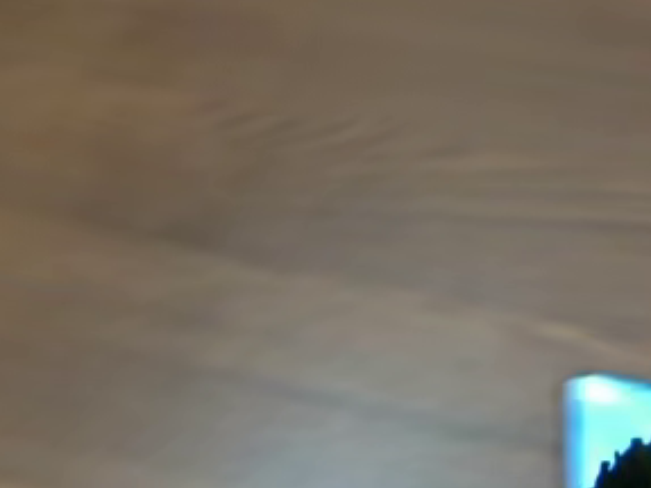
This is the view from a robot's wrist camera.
pixel column 588, row 348 camera depth (centimetres):
48.0
pixel column 511, row 35 compared to pixel column 218, row 475, nearer:
pixel column 218, row 475
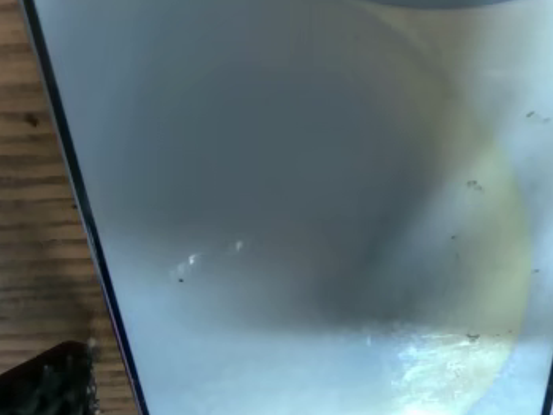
pixel column 308, row 189 camera depth (centimetres):
7.7
pixel column 528, row 235 compared to pixel column 127, row 323, nearer:
pixel column 528, row 235
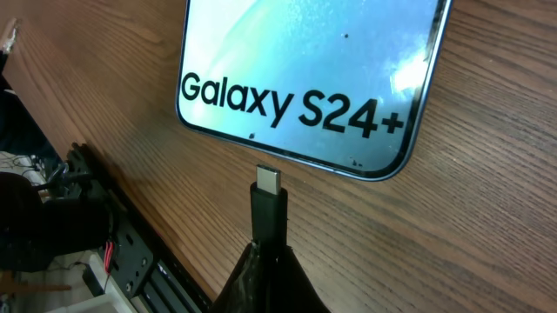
pixel column 268, row 105 camera depth (centimetres):
7.7
pixel column 478, row 256 compared to pixel column 238, row 32, nearer:
pixel column 238, row 32
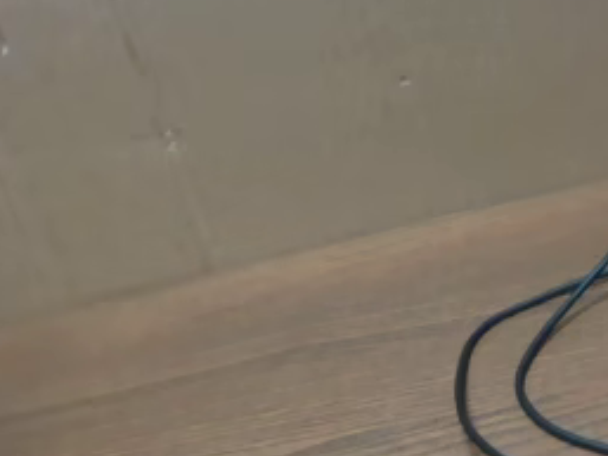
pixel column 242, row 289 camera depth (centimetres):
61.1
pixel column 516, row 435 compared to pixel column 20, row 154, nearer:
pixel column 516, row 435
